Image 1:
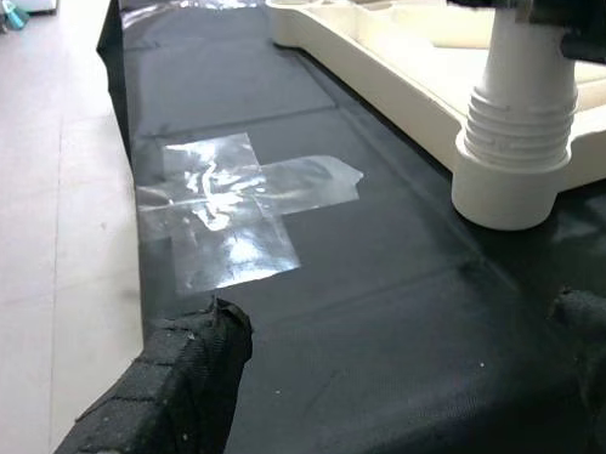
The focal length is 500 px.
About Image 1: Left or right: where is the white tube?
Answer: right
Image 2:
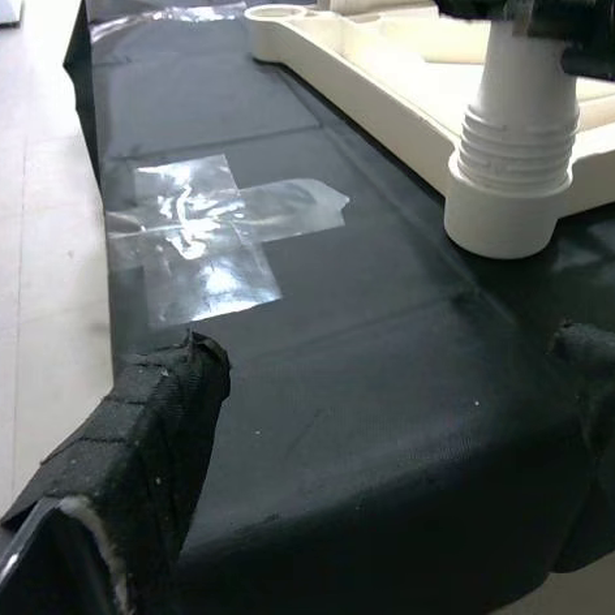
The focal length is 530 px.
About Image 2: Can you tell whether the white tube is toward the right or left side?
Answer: right
